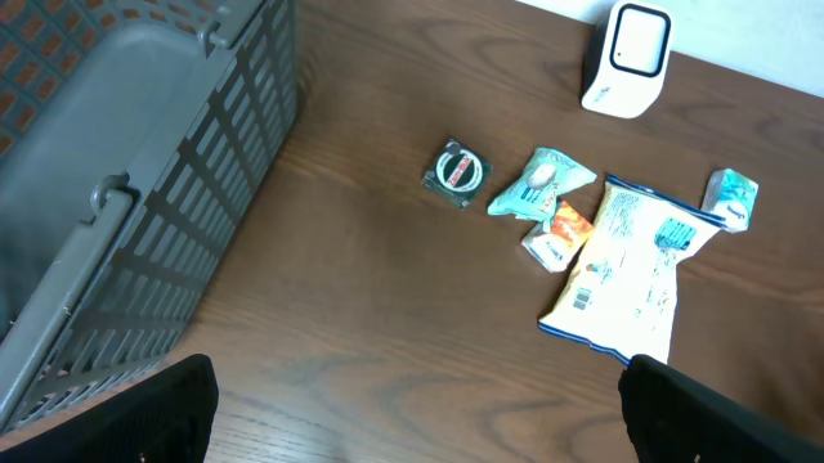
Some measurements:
Input: Along the gripper's pointing direction, how far is the fingertip plane from the packet at (613,313)? I need it in inches. Just the number.
Output: 11.3
Input: Give the horizontal offset in the image from the fingertips to the packet at (613,313). I need it in inches. Just the number. Positive means right.
Output: 8.2
